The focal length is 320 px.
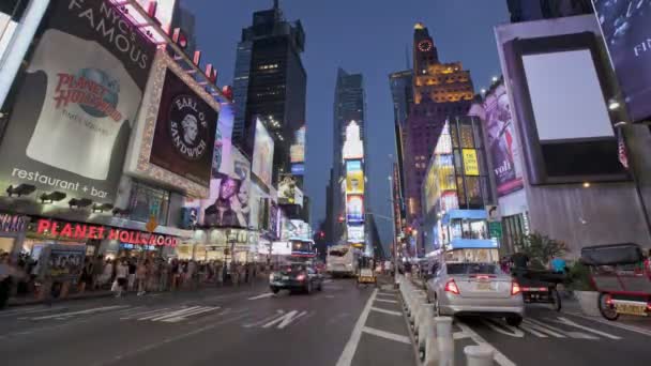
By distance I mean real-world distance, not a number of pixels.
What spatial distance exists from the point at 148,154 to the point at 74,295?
11.6m

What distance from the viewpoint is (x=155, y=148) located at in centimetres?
2531

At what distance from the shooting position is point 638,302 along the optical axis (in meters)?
8.28

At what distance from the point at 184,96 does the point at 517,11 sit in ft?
269

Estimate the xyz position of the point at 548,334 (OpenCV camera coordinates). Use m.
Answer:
(5.10, 3.46, 7.40)

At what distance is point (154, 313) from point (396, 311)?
8209 mm

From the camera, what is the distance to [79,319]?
31.1ft

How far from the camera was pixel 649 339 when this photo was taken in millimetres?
6848

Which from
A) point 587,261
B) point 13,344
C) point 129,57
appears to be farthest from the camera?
point 129,57

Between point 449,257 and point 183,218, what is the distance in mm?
42884

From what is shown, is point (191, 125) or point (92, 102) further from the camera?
point (191, 125)

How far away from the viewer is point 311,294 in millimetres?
18094

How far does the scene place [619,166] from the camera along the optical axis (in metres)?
30.2

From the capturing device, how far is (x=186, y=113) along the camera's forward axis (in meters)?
29.2

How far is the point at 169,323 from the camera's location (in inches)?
343

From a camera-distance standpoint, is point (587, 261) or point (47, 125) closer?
point (587, 261)

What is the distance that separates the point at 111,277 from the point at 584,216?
39.4 meters

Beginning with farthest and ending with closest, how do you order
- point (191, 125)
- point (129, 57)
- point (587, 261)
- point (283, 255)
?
point (283, 255) > point (191, 125) > point (129, 57) > point (587, 261)

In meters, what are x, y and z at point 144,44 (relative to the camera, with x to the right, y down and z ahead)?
(-14.26, -10.90, 25.48)

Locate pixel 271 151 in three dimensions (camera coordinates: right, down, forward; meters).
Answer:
(-10.97, -6.41, 65.81)

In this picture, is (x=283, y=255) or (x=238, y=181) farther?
(x=283, y=255)

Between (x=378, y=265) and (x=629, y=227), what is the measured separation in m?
51.8

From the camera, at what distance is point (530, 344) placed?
21.2ft
